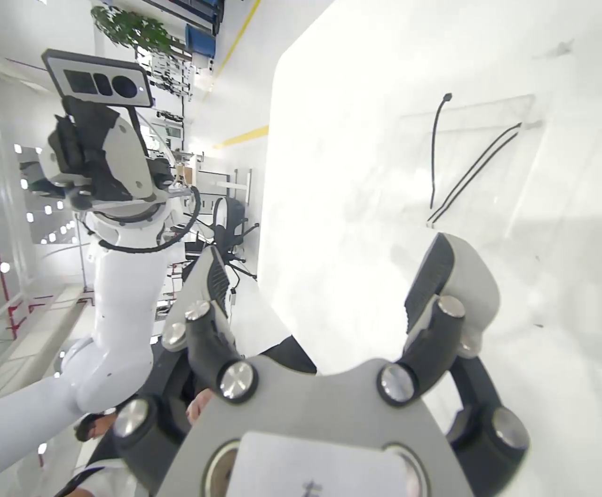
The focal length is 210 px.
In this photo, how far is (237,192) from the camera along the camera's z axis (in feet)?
10.427

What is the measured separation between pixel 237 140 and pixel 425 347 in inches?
146.36

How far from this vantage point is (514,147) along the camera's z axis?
0.508ft

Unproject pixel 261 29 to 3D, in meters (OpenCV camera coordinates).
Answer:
(-0.647, -2.286, 2.362)

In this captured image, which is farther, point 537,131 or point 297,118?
point 297,118

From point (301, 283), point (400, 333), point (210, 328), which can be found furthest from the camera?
point (301, 283)

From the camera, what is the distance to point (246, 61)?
9.174ft

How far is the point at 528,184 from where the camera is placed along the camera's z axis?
149 mm

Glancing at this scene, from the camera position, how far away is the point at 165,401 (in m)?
0.064

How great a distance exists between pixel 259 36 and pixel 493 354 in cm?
335.1

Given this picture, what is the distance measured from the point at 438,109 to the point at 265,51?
2861 millimetres

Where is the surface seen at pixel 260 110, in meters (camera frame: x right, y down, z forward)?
(-0.689, -1.427, 2.443)

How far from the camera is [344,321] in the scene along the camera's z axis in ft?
0.989

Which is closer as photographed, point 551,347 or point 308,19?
point 551,347

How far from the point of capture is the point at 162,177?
0.192 metres

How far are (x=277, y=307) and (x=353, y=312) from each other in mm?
253

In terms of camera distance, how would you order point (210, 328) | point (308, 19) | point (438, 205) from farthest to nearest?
point (308, 19) > point (438, 205) > point (210, 328)

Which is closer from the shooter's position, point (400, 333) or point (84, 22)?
point (400, 333)

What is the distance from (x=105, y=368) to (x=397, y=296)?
18.20 inches

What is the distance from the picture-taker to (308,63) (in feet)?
1.296

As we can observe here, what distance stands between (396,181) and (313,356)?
0.312 m

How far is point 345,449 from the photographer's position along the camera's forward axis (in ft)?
0.155

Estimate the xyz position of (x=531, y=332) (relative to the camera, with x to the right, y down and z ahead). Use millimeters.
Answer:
(149, 71, 147)
